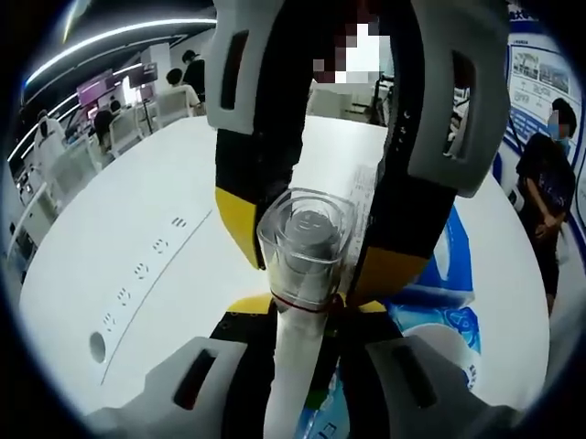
which nearer the white table at (165,192) or the blue-printed box at (449,274): blue-printed box
distance from camera to the white tube at (295,375) (mm): 110
lens-to-spot at (172,311) distance (mm): 140
the spot at (323,242) observed depth (mm): 65
which farther the spot at (420,270) or the spot at (319,139): spot at (319,139)
the spot at (273,240) camera range (mm): 69
depth to the spot at (287,220) (mm): 71
the spot at (135,196) z-depth (mm): 271
